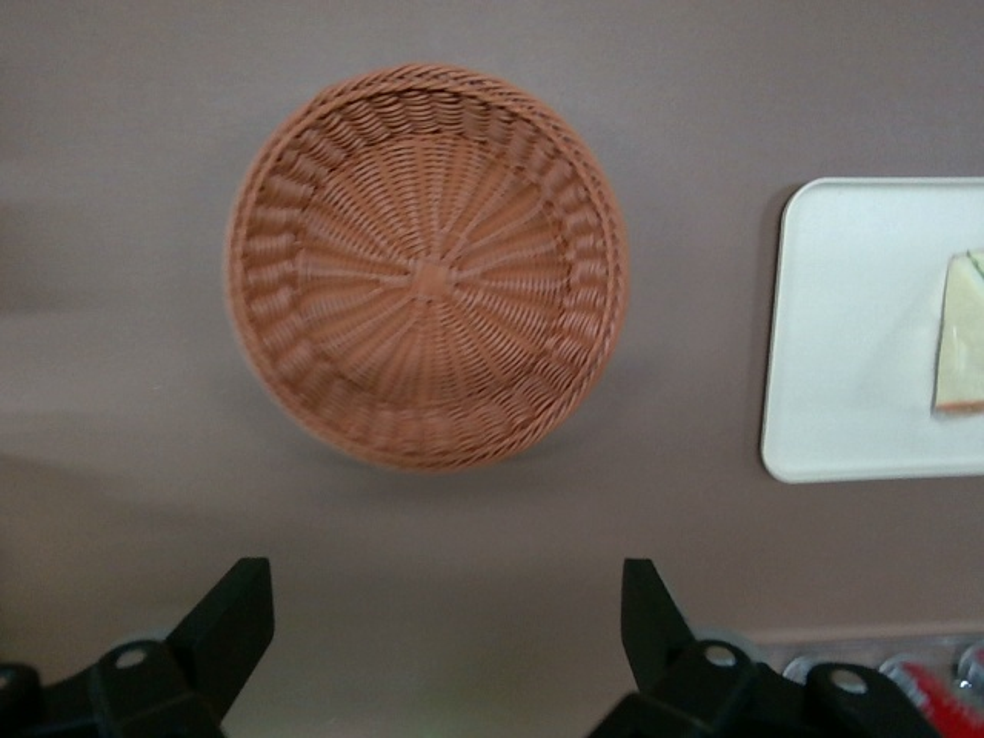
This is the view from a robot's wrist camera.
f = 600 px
will need to grip the basket at (425, 252), how wide is it
Use m.
0.289m.
